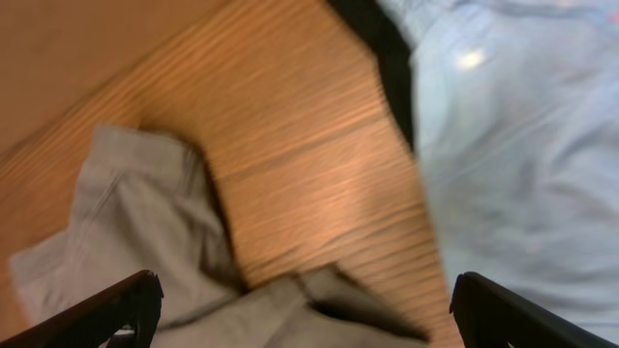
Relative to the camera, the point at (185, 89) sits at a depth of 0.34 meters.
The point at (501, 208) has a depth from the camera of 0.24 meters.
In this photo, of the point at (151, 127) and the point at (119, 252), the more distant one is the point at (151, 127).
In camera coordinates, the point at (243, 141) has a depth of 0.32 meters.
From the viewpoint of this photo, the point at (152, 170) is 0.31 meters away.
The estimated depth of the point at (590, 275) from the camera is 0.23 meters.
